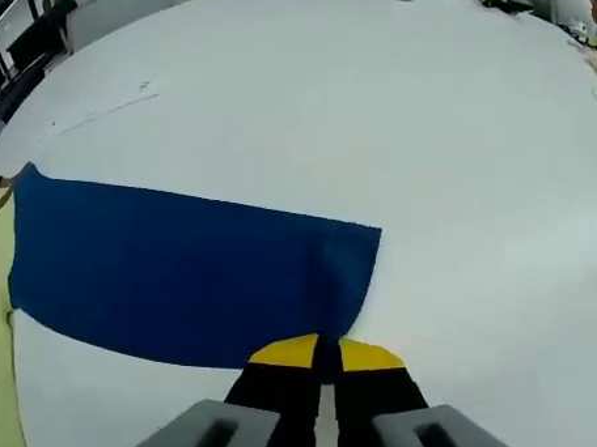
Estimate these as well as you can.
Relative to the camera, point column 204, row 331 sits at a depth of 12.5 cm.
The blue sleeve near column 189, row 271 lies at a distance from point column 121, row 239 of about 5.9 cm.
Of point column 117, row 38 and the blue sleeve near column 189, row 271, the more distant from the viewpoint is point column 117, row 38.
Along the camera's viewing axis, point column 270, row 248 is 14.4 cm out.
In camera coordinates, point column 246, row 247 has a depth of 14.5 cm.
